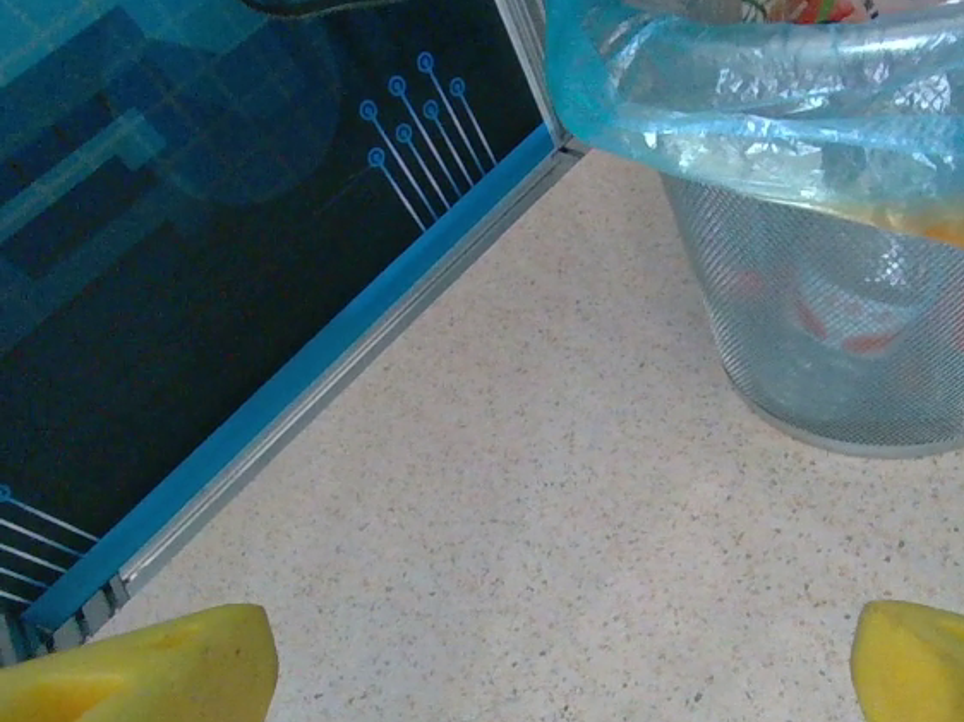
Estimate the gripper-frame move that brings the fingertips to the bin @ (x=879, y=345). Move 0.151 m right, 0.049 m down and 0.223 m forward.
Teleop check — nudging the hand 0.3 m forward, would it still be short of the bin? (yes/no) no
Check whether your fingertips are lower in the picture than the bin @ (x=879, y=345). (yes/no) Yes.
